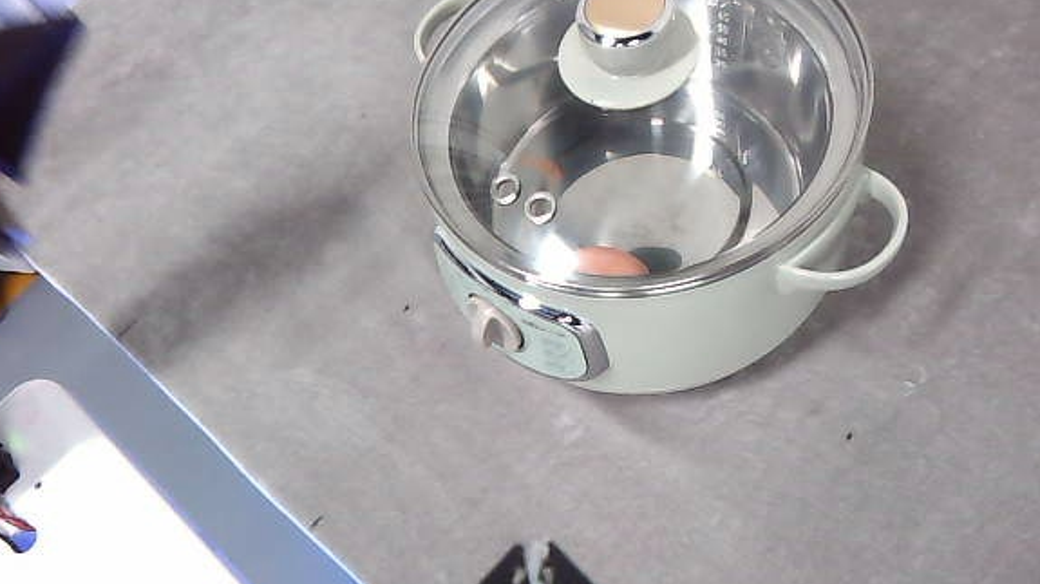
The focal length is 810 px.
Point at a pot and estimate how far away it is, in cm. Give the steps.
Location: (704, 328)
Edge pixels: (425, 185), (894, 185)
Size in pixels = 894 - 425 = 469 px
True size ~ 23.9 cm
Distance from the camera = focal length * true size / size in pixels = 810 * 23.9 / 469 = 41.3 cm
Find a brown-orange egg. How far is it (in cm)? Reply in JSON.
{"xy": [612, 259], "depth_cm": 50.0}
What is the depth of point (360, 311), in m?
0.574
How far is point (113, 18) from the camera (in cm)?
73.9
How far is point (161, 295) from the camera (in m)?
0.608
